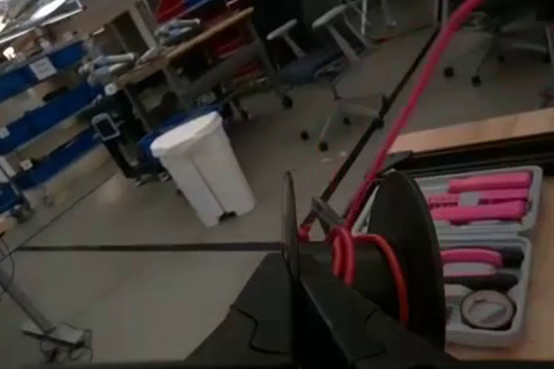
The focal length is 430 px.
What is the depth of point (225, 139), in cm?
253.3
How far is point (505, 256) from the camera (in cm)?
40.8
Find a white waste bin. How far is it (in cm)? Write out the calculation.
Location: (195, 152)
Opposite edges: (177, 183), (236, 159)
Size in pixels = √((236 - 177)² + (183 - 159)²) = 64 px
Real size ≈ 37.9 cm
Distance from the camera = focal length × real size / size in pixels = 430 × 37.9 / 64 = 254.6 cm
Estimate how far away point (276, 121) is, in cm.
399.9
